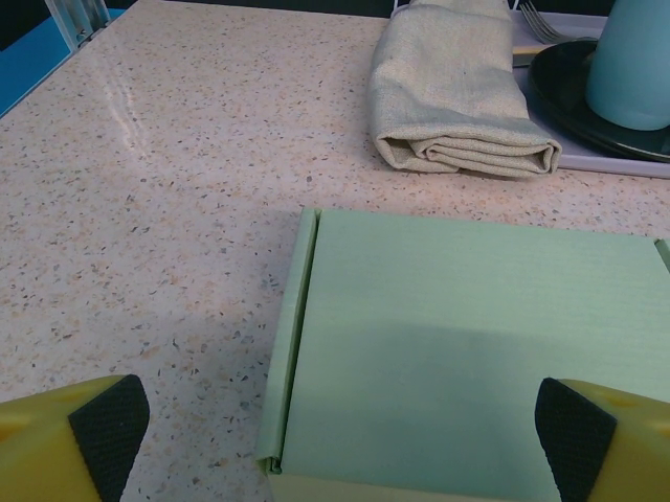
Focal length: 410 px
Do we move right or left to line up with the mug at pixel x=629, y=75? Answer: right
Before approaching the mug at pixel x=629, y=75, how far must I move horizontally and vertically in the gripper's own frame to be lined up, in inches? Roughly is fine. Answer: right by 7 / up by 2
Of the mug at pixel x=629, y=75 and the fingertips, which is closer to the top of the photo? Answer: the mug at pixel x=629, y=75
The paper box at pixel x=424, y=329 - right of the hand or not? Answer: yes
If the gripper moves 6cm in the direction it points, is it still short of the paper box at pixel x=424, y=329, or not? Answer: no
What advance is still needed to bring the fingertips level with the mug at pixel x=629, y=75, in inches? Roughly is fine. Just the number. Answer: 8
